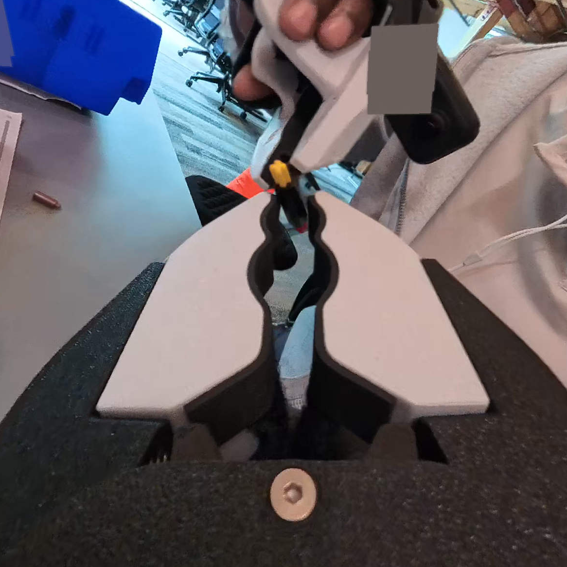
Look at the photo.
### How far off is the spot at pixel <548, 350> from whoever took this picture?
234 mm.

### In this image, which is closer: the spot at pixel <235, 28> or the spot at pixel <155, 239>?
The spot at pixel <235, 28>.

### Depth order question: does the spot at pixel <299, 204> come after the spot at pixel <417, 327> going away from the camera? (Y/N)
Y.

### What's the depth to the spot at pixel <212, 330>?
80 mm.

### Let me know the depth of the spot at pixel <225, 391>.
70 mm.

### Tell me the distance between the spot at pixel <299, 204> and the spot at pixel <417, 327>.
60 mm.

